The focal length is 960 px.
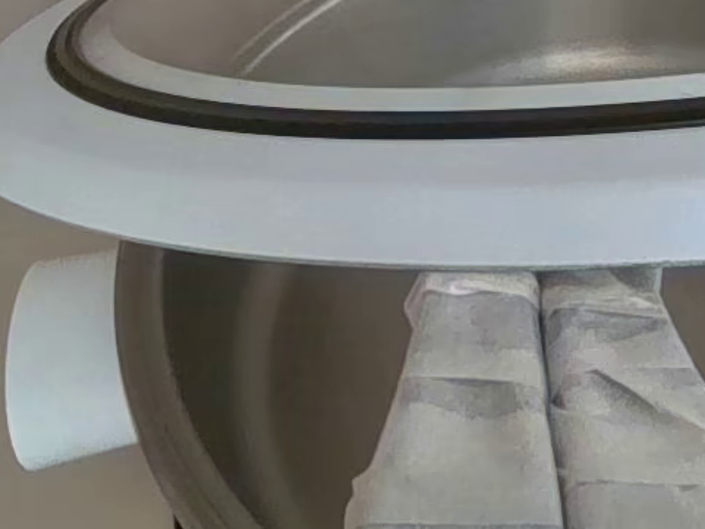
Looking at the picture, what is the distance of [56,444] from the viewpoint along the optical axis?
30.2 cm

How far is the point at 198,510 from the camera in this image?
231 mm

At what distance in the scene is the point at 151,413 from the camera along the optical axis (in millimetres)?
250

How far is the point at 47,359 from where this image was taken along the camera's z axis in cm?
30.5

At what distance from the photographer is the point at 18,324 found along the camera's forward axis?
0.312 m

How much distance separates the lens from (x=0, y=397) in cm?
43.2

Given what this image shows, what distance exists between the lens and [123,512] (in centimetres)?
38.4

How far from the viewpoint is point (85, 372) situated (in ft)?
0.993
